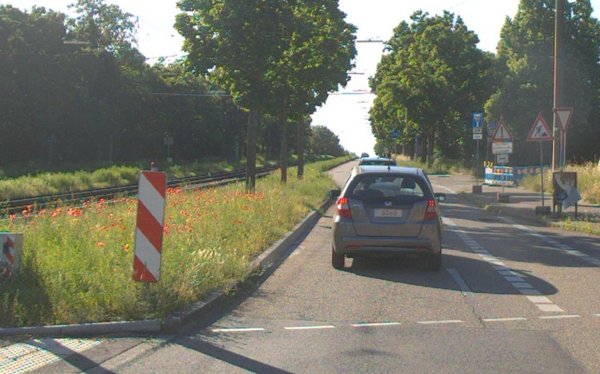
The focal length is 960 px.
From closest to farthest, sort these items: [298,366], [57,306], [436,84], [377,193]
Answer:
[298,366] < [57,306] < [377,193] < [436,84]

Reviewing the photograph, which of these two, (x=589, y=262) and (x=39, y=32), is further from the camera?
(x=39, y=32)

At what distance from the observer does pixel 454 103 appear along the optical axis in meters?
72.1

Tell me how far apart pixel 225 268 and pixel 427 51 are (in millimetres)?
65908

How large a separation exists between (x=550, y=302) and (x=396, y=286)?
7.02ft

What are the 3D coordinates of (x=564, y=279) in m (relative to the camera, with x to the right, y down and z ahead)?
(3.82, 1.28, 13.65)

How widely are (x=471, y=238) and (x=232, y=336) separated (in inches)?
492

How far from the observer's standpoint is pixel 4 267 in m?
9.73

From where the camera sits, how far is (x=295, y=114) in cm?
4130

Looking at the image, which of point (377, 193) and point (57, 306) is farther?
point (377, 193)

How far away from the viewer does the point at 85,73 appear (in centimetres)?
7662

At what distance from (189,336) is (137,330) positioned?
0.47m

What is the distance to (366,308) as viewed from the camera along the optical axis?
34.8ft

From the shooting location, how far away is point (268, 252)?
15259 mm

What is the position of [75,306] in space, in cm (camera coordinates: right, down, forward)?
(-206, 105, 915)

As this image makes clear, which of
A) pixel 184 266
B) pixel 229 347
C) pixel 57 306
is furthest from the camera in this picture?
pixel 184 266

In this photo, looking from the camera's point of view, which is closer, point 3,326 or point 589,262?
point 3,326

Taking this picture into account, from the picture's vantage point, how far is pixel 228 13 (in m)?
26.1

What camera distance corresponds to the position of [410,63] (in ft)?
252

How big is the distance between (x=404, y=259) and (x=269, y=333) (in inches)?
206

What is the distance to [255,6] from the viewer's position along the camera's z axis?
26.1m

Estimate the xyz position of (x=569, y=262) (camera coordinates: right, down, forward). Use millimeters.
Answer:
(4598, 1240, 16091)

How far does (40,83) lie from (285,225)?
56775mm
